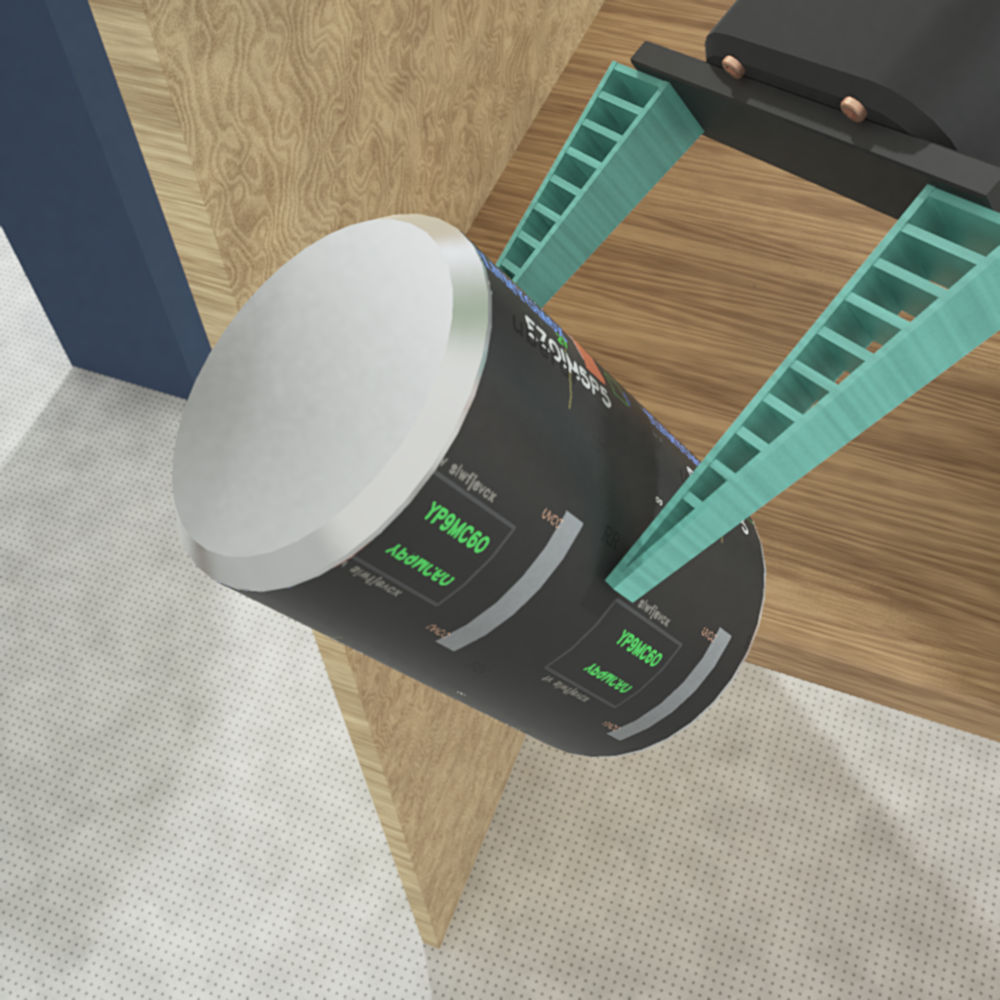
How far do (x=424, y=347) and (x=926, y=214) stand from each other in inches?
3.52

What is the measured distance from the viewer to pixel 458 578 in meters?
0.18

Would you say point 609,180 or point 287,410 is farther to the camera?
point 609,180

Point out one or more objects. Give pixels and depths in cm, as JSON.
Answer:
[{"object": "can", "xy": [456, 493], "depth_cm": 17.5}]

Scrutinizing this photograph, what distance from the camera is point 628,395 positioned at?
22.2 centimetres

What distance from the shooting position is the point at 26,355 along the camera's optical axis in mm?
1788

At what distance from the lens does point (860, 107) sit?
0.20 meters

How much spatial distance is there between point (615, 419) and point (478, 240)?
1.582 ft

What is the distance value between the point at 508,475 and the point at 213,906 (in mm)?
1234

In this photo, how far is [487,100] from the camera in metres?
0.64

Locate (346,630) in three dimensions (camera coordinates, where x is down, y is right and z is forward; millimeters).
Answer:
(23, -27, 196)

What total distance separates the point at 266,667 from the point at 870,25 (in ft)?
4.38

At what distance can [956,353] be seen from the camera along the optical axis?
0.19 meters

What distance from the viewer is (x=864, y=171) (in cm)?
20.7

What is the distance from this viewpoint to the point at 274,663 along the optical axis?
145.4cm

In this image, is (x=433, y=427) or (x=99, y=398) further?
(x=99, y=398)

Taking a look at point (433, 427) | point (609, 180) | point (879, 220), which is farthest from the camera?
point (879, 220)

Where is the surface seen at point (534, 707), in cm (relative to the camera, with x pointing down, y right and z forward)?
(4.1, 0.7, 22.4)
